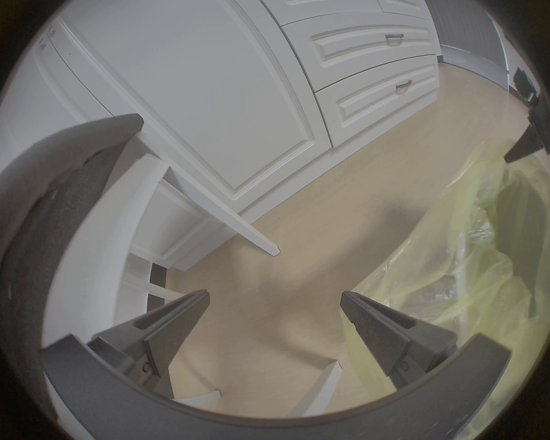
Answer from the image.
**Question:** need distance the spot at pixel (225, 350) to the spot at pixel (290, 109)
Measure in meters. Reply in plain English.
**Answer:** The spot at pixel (225, 350) and the spot at pixel (290, 109) sit about 0.692 m from each other.

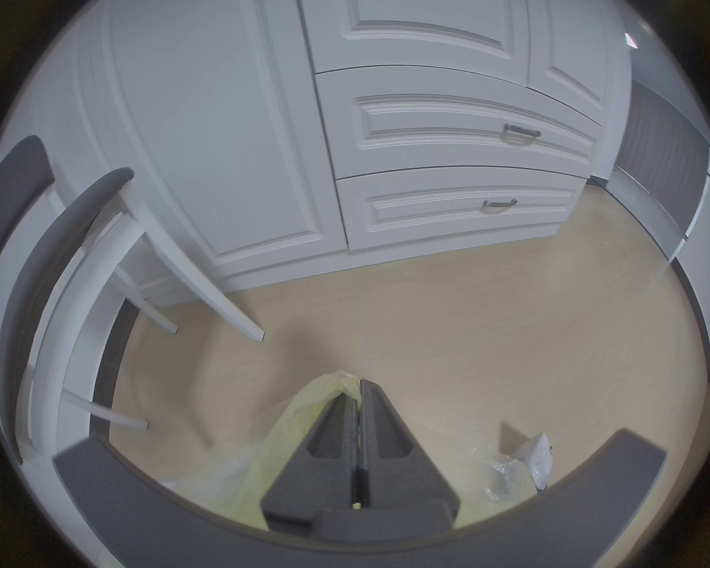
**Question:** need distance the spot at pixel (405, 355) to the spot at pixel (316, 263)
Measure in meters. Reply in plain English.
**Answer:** The spot at pixel (405, 355) and the spot at pixel (316, 263) sit about 0.317 m from each other.

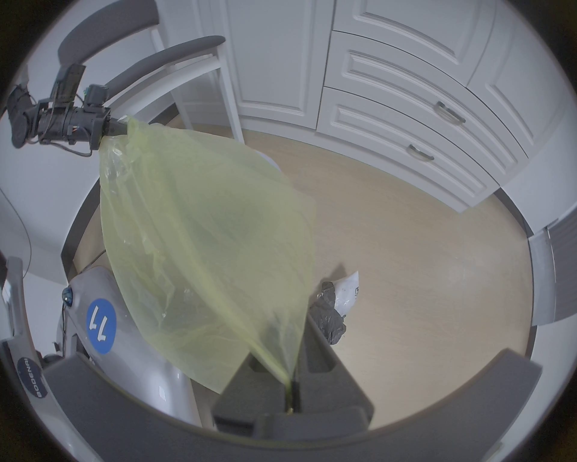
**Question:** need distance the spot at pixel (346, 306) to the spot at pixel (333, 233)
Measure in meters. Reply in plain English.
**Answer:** The spot at pixel (346, 306) and the spot at pixel (333, 233) sit about 0.221 m from each other.

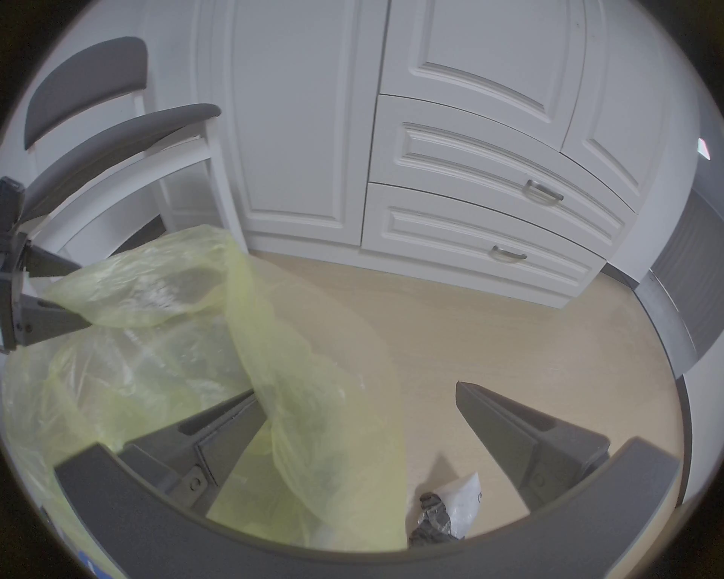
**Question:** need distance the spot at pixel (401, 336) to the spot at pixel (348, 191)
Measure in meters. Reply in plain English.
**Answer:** The spot at pixel (401, 336) and the spot at pixel (348, 191) sit about 0.359 m from each other.

